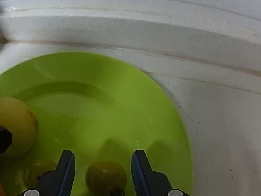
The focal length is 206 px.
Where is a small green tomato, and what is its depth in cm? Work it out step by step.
Location: (106, 179)
Opposite edges: (85, 180), (127, 180)
Apparent size = 127 - 85 = 42 px
True size ≈ 2.8 cm
Depth = focal length × true size / apparent size = 206 × 2.8 / 42 = 13.7 cm
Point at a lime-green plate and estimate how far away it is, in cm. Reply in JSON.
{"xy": [153, 105], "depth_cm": 16.5}
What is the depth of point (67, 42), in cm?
24.6
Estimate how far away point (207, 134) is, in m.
0.163
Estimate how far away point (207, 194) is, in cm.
13.5
